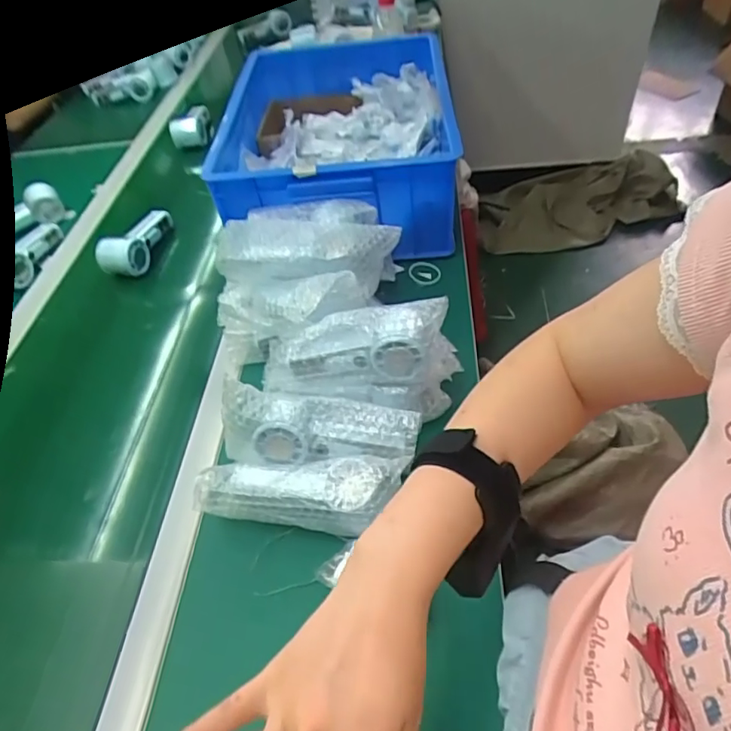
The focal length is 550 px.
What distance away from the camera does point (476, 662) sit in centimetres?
47.6

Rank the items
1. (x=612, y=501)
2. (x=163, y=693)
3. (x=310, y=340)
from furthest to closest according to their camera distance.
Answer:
(x=612, y=501) > (x=310, y=340) > (x=163, y=693)

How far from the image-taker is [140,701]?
1.486 ft

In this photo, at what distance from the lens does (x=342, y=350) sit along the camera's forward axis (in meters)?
0.57

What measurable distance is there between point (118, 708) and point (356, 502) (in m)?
0.26

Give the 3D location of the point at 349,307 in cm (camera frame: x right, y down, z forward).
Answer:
(-1.8, -6.4, 59.4)

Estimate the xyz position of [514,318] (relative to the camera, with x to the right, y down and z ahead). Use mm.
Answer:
(490, -155, 1795)

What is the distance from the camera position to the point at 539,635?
1.234ft

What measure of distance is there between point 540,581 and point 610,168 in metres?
2.25

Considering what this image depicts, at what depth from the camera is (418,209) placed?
0.75 m

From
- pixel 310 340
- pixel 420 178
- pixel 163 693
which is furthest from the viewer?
pixel 420 178

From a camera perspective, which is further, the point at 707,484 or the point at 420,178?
the point at 420,178

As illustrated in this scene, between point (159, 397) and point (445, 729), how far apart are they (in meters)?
0.46

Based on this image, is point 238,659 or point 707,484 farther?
point 238,659

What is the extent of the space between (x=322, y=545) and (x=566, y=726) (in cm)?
30.5

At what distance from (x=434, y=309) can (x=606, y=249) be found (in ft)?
5.84

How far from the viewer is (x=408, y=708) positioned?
0.26 meters

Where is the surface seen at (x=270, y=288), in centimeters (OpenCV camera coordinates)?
(-11.7, -9.5, 67.2)

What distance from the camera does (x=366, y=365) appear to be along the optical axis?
0.56 m

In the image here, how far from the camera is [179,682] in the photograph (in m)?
0.46

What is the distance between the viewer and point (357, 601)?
27.6cm

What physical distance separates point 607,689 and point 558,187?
2.17 m

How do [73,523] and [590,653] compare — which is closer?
[590,653]
